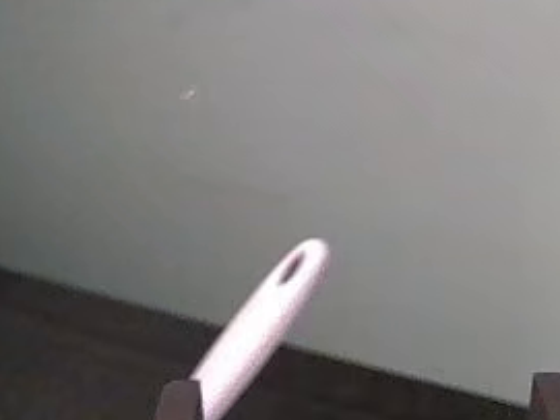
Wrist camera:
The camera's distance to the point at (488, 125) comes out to 70.9 centimetres.
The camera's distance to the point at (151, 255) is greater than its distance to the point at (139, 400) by 44.2 centimetres.
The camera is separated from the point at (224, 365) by 22.2 centimetres.
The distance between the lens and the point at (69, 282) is 93.2 centimetres.
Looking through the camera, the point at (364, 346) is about 84.0 centimetres away.
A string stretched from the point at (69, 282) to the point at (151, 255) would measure 11.4 centimetres.
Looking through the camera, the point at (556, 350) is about 77.4 centimetres away.
